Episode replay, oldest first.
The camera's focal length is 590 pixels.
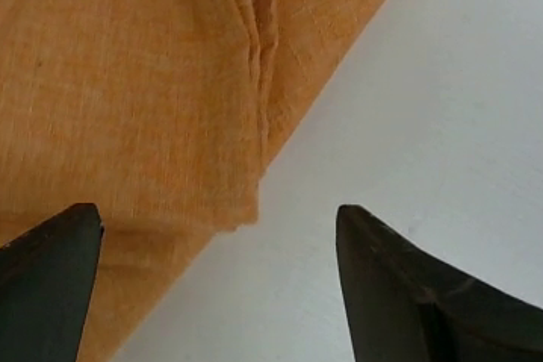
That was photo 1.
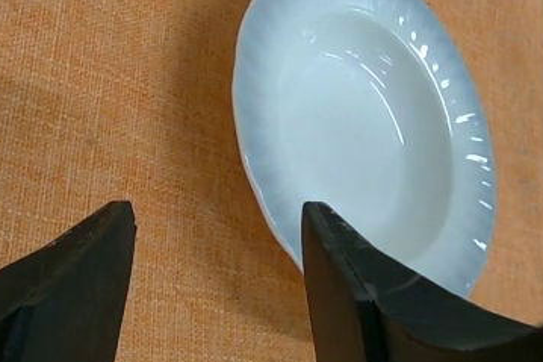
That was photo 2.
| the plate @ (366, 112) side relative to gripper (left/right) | right |
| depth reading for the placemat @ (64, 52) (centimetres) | 22.1 |
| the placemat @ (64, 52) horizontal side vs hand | left |
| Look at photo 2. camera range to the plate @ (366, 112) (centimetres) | 31.4 |
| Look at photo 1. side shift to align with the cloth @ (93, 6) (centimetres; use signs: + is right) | -6.9 |
